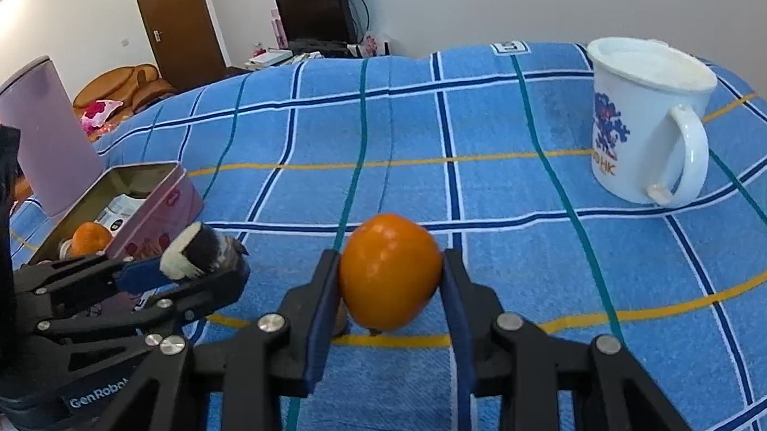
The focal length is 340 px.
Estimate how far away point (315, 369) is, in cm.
6.9
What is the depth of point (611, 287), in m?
0.141
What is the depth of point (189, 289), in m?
0.129
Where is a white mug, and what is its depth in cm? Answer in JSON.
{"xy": [651, 89], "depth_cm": 14.3}
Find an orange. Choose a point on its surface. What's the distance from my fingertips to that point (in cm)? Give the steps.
Where the fingertips would meet: pixel (390, 267), depth ≈ 12.9 cm
Orange: pixel (390, 265), depth ≈ 10.0 cm
Ahead = object depth - fingertip depth = 10.0 - 12.9 = -2.9 cm
Right of the fingertips ≈ 0.0 cm
Down from the fingertips ≈ -0.9 cm
Distance = √(ahead² + right² + down²) = √((-2.9)² + 0.0² + (-0.9)²) = 3.0 cm
